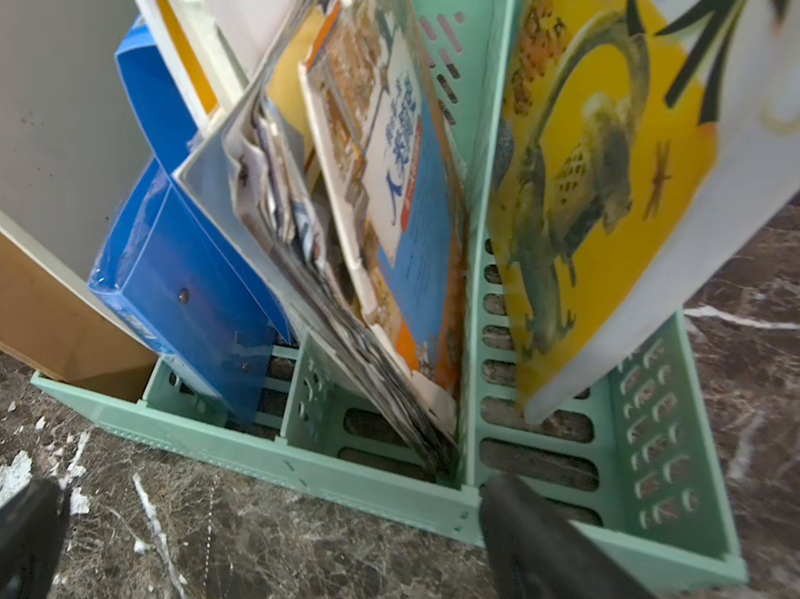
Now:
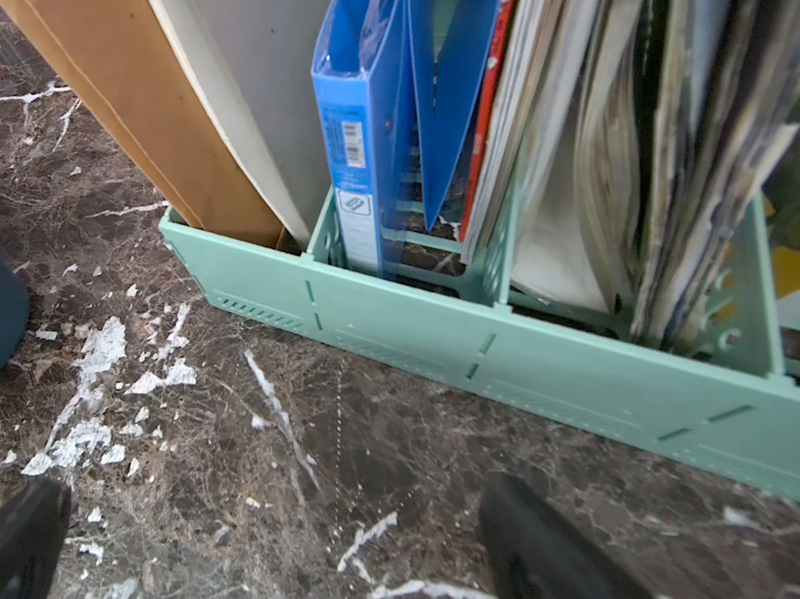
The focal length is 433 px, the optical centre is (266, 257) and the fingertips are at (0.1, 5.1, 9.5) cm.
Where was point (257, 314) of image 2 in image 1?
[142, 439]
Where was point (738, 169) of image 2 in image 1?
[363, 349]
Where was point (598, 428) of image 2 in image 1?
[417, 524]
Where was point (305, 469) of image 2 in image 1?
[177, 589]
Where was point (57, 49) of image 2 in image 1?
out of view
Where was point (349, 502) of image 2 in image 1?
out of view
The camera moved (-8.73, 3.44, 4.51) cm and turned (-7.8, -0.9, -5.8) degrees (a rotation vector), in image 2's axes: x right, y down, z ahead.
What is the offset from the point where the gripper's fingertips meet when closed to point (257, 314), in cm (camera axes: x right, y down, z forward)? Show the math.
Same point in image 1: (142, 439)
Lens distortion: small
Without the rotation = (142, 439) rotated by (7.8, 0.9, 5.8) degrees = (141, 360)
Shift in x = 141 - 257 = -116 px
Pixels from centre = 141 - 266 = -125 px
Depth = (focal length * move right - pixels from centre * move ahead) / shift = (433 * (-8.73) - (-125) * 4.51) / (-116) = (-3780.09 - (-563.75)) / (-116) = -3216.34 / (-116) = 27.7 cm
Right of the camera: about -0.6 cm
Down from the camera: about 3.5 cm
Offset = (right, down, depth) - fingertips = (-0.6, 3.5, 27.7) - (0.1, 5.1, 9.5) = (-0.7, -1.6, 18.2) cm
Would closing now pinch that exact spot? no
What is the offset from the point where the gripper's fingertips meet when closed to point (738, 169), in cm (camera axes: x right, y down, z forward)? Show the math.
Same point in image 1: (363, 349)
Lens distortion: small
Without the rotation = (363, 349) rotated by (7.8, 0.9, 5.8) degrees = (361, 299)
Shift in x = 361 - 738 = -377 px
Pixels from centre = 361 - 266 = 95 px
Depth = (focal length * move right - pixels from centre * move ahead) / shift = (433 * (-8.73) - 95 * 4.51) / (-377) = (-3780.09 - 428.45) / (-377) = -4208.54 / (-377) = 11.2 cm
Right of the camera: about 12.3 cm
Down from the camera: about -2.1 cm
Offset = (right, down, depth) - fingertips = (12.3, -2.1, 11.2) - (0.1, 5.1, 9.5) = (12.2, -7.2, 1.7) cm
Would closing now pinch that exact spot? no
